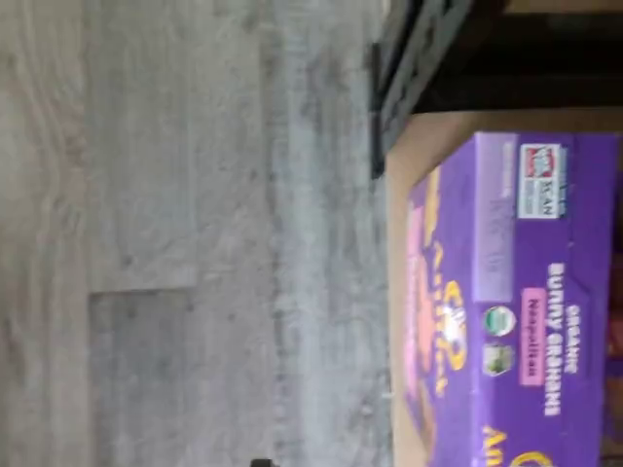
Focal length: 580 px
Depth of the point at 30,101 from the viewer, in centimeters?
around 47.3 cm
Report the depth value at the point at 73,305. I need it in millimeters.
around 464 mm
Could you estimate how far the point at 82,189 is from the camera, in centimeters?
around 46.9 cm
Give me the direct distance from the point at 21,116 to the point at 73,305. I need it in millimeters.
around 157 mm
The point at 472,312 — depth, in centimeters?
around 19.9 cm
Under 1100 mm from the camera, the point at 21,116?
yes
